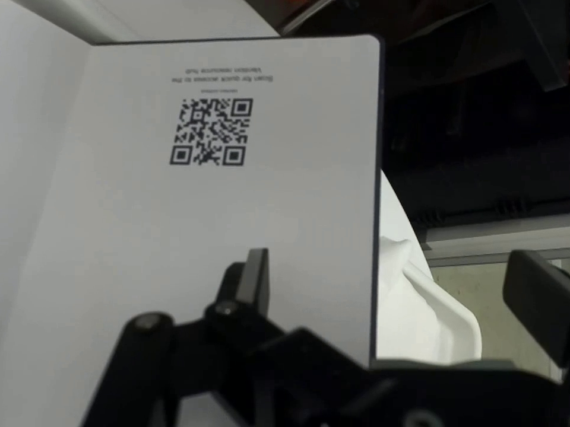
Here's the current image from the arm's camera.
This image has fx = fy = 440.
Query: I need the width of the QR code.
Result: Roughly 34 millimetres
Query: Find the distance between the QR code and the camera.
Result: Roughly 205 millimetres
